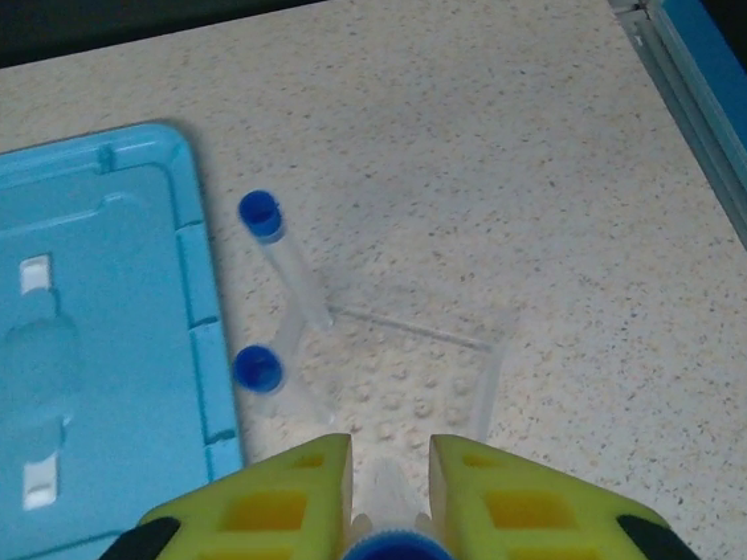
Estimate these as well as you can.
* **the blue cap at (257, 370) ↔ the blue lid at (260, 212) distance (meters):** 0.06
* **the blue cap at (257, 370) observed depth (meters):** 0.18
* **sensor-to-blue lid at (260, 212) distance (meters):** 0.19
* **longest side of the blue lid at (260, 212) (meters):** 0.02
